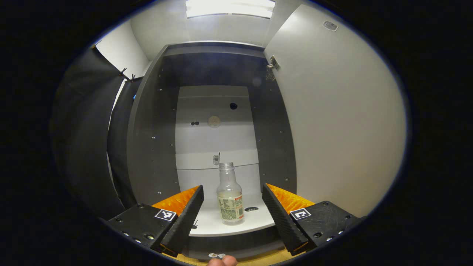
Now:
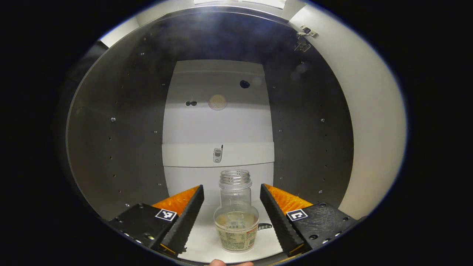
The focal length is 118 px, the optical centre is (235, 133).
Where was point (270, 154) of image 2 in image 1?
[255, 158]
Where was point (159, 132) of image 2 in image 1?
[173, 145]
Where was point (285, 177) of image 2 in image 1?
[267, 173]
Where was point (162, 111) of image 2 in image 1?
[173, 130]
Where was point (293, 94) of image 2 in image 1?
[266, 114]
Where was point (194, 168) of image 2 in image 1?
[200, 170]
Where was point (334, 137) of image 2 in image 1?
[288, 142]
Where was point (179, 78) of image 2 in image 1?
[183, 103]
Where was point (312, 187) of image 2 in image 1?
[282, 177]
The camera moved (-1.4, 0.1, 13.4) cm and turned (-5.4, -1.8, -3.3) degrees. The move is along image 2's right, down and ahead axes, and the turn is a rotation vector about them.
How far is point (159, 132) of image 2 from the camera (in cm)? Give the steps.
Match in image 1: (173, 145)
Lens distortion: too large to triangulate
Depth by eye: about 28.1 cm
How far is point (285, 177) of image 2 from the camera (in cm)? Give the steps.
Match in image 1: (267, 173)
Lens distortion: too large to triangulate
Depth by eye: about 27.7 cm
